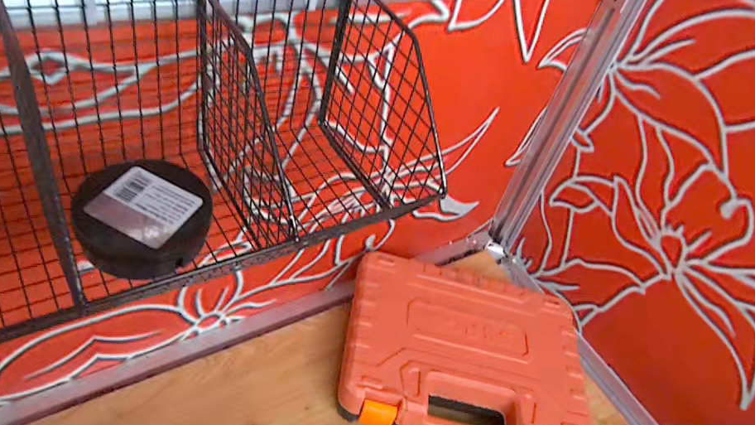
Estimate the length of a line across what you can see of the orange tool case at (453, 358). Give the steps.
Real size ≈ 26.6 cm
Edges: (348, 333), (585, 390)
Size in pixels = √((585 − 348)² + (390 − 333)²) = 244 px
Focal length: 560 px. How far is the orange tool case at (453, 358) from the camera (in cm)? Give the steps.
Distance = focal length × real size ÷ size in pixels = 560 × 26.6 ÷ 244 = 61.0 cm
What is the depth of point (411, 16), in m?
0.50
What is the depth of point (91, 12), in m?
0.33
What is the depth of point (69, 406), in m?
0.54
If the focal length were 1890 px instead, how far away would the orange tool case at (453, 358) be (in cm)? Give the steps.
Distance = focal length × real size ÷ size in pixels = 1890 × 26.6 ÷ 244 = 206.0 cm
